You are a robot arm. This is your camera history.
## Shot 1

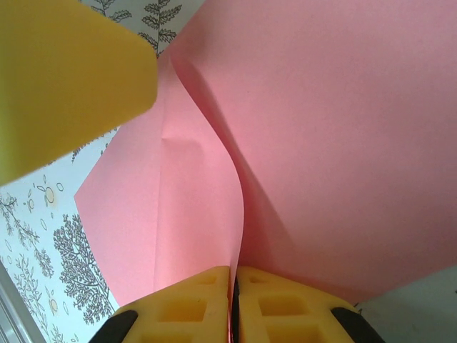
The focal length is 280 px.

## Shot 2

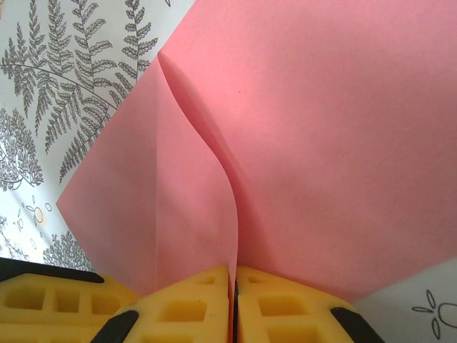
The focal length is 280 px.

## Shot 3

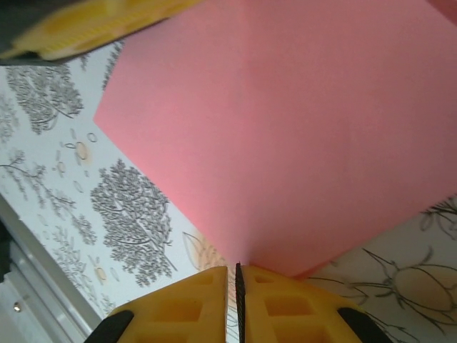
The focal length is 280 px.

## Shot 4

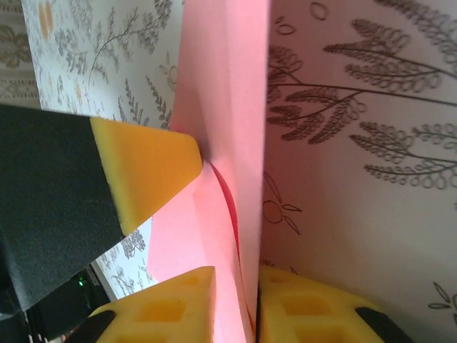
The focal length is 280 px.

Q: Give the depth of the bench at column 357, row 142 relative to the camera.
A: 2.6 in
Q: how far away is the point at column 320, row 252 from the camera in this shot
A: 3.1 in
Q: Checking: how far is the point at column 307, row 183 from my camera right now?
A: 3.1 in
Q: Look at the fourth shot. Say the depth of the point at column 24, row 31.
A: 19.2 in
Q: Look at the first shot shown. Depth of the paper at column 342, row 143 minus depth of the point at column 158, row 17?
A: -1.0 in
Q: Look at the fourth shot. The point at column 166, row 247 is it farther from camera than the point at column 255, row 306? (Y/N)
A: Y
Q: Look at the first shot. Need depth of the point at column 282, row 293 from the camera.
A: 2.8 in
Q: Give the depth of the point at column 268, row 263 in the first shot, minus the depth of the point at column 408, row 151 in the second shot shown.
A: 0.9 in
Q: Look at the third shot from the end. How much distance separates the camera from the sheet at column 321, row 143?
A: 2.8 in
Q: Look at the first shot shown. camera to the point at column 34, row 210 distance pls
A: 6.6 in
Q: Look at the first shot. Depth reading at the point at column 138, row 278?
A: 4.7 in
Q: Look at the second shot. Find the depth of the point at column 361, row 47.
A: 2.5 in
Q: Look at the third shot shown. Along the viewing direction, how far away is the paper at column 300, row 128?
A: 2.9 in
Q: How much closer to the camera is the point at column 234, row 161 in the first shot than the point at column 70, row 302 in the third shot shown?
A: 4.3 in
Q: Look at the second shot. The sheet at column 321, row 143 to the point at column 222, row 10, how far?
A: 1.9 in
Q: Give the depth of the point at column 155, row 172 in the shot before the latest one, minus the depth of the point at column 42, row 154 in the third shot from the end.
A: -1.4 in
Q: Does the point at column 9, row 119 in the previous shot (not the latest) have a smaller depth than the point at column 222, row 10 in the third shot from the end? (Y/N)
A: N
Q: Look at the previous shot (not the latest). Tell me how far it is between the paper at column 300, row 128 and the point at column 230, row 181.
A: 1.2 in
